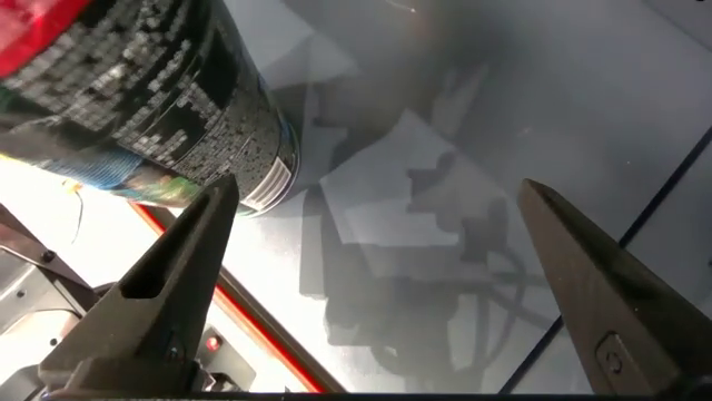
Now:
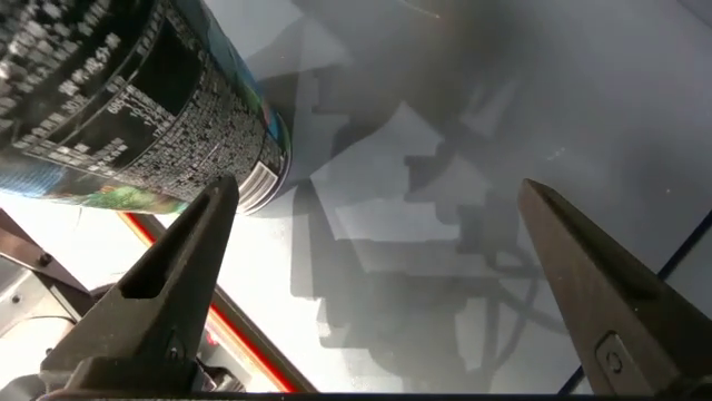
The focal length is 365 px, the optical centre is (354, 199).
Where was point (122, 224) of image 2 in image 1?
[137, 223]
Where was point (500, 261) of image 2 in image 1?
[490, 260]
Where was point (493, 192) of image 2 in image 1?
[488, 198]
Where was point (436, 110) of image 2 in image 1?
[436, 122]
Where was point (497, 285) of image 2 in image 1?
[491, 285]
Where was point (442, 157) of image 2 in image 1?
[441, 165]
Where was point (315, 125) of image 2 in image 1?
[324, 133]
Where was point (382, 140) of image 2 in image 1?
[386, 149]
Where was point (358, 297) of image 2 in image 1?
[363, 295]
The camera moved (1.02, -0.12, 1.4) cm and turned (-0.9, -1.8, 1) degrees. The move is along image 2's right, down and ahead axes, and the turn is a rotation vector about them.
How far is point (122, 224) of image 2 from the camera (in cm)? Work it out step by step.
Match in image 1: (137, 223)
Lens distortion: small
With the camera's turn undone = (137, 223) rotated by (0.9, 1.8, -1) degrees = (153, 220)
Parallax in x = 153 − 122 = 31 px
Pixels from centre = 153 − 354 = -201 px
Depth = (focal length × move right − pixels from centre × move ahead) ÷ parallax = (365 × 1.02 − (-201) × 1.4) ÷ 31 = (372.3 − (-281.4)) ÷ 31 = 653.7 ÷ 31 = 21.1 cm
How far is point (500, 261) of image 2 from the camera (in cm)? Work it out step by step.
Match in image 1: (490, 260)
Lens distortion: small
With the camera's turn undone = (490, 260) rotated by (0.9, 1.8, -1) degrees = (504, 252)
Parallax in y = 252 − 261 = -9 px, too small to triangulate
Depth by eye ≈ 19.7 cm
